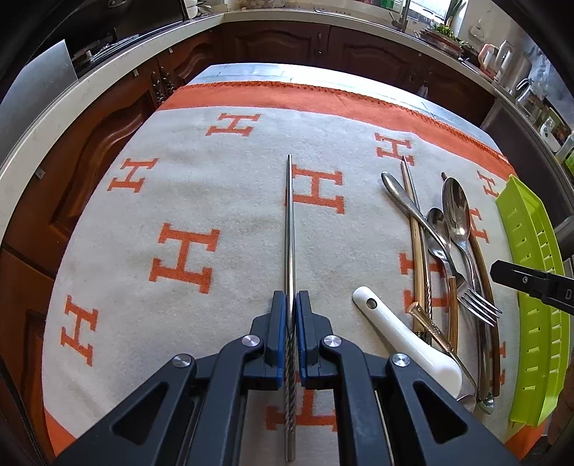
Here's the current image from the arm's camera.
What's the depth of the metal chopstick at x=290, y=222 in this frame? 152 mm
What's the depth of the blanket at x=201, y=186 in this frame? 162 mm
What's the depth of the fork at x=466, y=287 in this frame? 133 mm
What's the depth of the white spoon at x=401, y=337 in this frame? 109 mm
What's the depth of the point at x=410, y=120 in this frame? 237 mm
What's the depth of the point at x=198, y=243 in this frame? 141 mm
